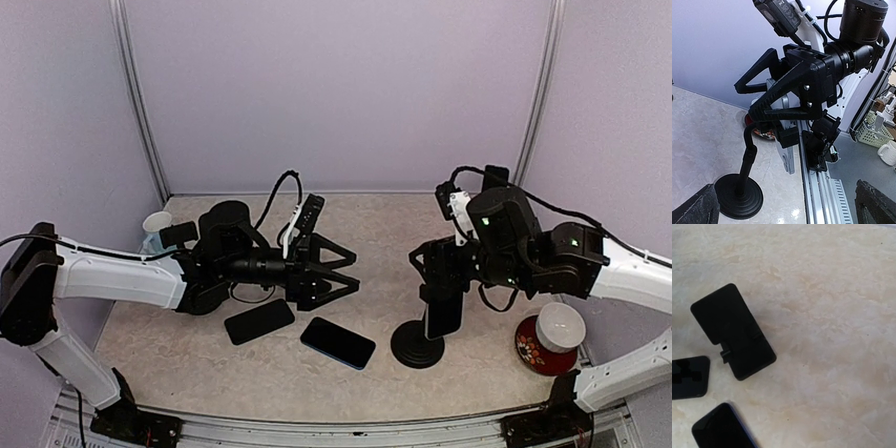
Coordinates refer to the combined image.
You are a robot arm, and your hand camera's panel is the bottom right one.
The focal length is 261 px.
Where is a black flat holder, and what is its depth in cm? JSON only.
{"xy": [732, 331], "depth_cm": 35.5}
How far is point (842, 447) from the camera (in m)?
0.321
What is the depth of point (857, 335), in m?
0.404
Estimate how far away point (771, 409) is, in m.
0.359
